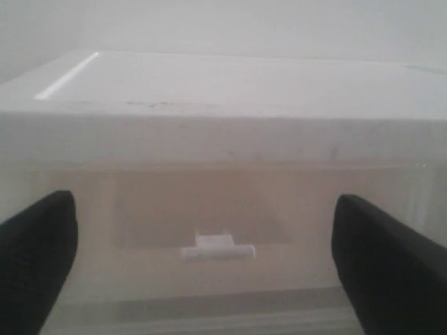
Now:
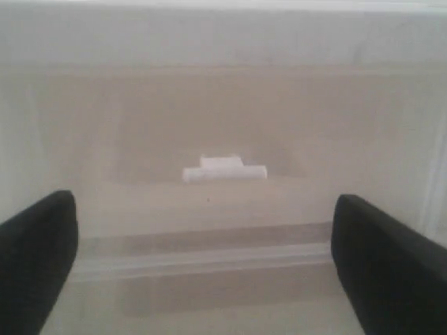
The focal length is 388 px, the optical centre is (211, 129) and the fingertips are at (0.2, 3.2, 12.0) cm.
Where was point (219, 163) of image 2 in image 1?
[212, 242]
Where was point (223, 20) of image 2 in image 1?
[219, 127]
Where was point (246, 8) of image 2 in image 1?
[239, 117]
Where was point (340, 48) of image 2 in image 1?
[319, 148]
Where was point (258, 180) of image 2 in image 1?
[247, 257]
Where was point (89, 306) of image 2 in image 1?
out of view
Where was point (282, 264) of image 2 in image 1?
[273, 329]
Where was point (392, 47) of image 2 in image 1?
[363, 146]
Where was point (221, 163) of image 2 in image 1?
[214, 242]
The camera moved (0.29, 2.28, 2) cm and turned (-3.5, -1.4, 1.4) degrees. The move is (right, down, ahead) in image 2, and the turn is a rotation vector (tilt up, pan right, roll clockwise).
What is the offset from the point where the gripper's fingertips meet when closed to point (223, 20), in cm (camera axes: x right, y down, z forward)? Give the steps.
In image 1: (219, 127)
Lens distortion: small
With the camera's turn undone = (219, 127) rotated by (3.5, 1.4, -1.4) degrees = (228, 103)
Disparity in y = 103 - 20 = 83 px
Pixels from centre = 103 - 129 = -26 px
Depth = (focal length · move down - pixels from centre · move ahead) / disparity = (388 · 2.28 - (-26) · 2) / 83 = (884.64 - (-52)) / 83 = 936.64 / 83 = 11.3 cm
Right of the camera = (x - centre x) · depth / focal length = (223 - 211) · 11.3 / 388 = 0.3 cm
Down from the camera = (y - centre y) · depth / focal length = (20 - 129) · 11.3 / 388 = -3.2 cm
From the fingertips = (right, down, depth) - fingertips = (0.3, -3.2, 11.3) - (0.2, 3.2, 12.0) = (0.1, -6.4, -0.7) cm
If I closed now, would that point be between the fingertips? no
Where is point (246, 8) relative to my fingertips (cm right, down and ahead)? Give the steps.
In image 1: (239, 117)
Lens distortion: small
With the camera's turn undone = (239, 117) rotated by (3.5, 1.4, -1.4) degrees = (248, 92)
Disparity in y = 92 - 8 = 84 px
Pixels from centre = 92 - 129 = -37 px
Depth = (focal length · move down - pixels from centre · move ahead) / disparity = (388 · 2.28 - (-37) · 2) / 84 = (884.64 - (-74)) / 84 = 958.64 / 84 = 11.4 cm
Right of the camera = (x - centre x) · depth / focal length = (246 - 211) · 11.4 / 388 = 1.0 cm
Down from the camera = (y - centre y) · depth / focal length = (8 - 129) · 11.4 / 388 = -3.6 cm
From the fingertips = (right, down, depth) - fingertips = (1.0, -3.6, 11.4) - (0.2, 3.2, 12.0) = (0.8, -6.8, -0.6) cm
If I closed now, would that point be between the fingertips? no
